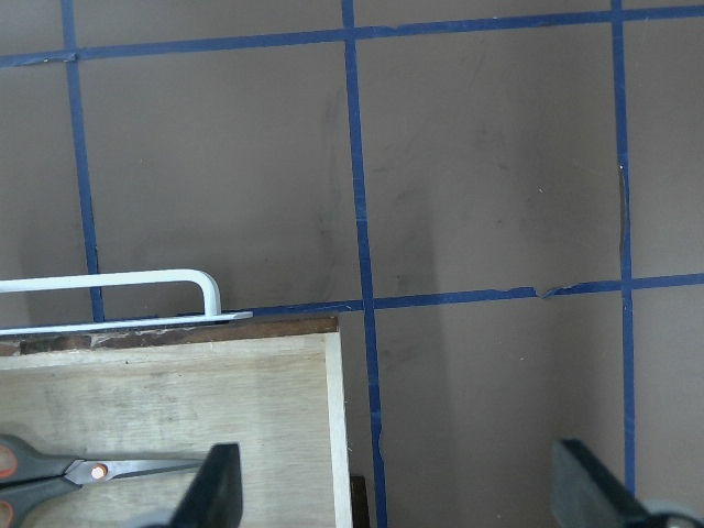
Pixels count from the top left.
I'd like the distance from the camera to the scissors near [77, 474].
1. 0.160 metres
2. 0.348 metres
2

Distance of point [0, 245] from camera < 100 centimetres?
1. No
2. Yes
2

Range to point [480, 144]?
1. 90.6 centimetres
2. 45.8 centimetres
2

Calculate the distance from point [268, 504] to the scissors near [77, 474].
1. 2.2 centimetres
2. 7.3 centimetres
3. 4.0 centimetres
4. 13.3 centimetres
4

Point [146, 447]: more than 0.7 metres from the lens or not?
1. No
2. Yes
1

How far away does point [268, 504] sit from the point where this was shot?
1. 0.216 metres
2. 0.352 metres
2

